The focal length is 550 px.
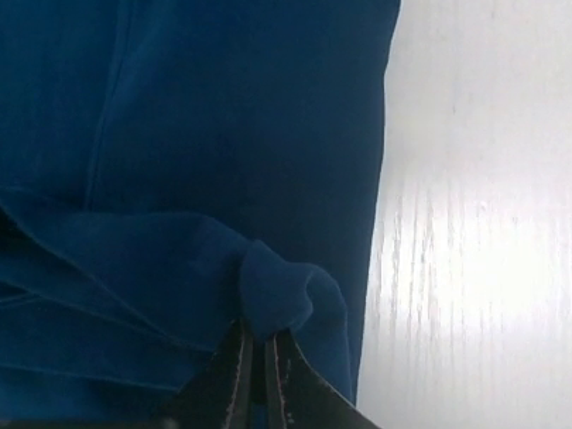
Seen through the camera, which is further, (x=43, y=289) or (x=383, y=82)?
(x=383, y=82)

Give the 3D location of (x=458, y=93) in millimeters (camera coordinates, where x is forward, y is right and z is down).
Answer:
(236, 70, -49)

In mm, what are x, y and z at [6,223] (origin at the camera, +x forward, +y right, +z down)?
(211, -107, 3)

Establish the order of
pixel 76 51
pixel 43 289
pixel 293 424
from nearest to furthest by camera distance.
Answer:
pixel 293 424 < pixel 43 289 < pixel 76 51

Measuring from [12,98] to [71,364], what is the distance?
11.2 cm

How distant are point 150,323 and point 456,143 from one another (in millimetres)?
141

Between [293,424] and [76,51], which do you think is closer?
[293,424]

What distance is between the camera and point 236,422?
7.9 centimetres

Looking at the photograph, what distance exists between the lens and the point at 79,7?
0.755 ft

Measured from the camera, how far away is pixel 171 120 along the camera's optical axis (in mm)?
218

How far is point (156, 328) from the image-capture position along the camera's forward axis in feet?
0.608

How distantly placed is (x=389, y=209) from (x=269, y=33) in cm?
8.3

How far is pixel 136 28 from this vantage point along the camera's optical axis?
0.228m

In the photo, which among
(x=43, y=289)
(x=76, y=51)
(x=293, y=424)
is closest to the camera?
(x=293, y=424)

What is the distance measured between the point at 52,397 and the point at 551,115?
22.4 centimetres

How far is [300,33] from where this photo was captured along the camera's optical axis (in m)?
0.224

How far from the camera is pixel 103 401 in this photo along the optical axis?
0.198m

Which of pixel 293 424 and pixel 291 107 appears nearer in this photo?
pixel 293 424

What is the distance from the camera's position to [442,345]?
22.7 cm

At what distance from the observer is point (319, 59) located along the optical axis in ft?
0.736

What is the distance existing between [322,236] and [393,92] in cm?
6.8

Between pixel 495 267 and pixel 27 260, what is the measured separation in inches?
7.14

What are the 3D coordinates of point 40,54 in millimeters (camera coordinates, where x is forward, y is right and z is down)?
(230, -100, -65)
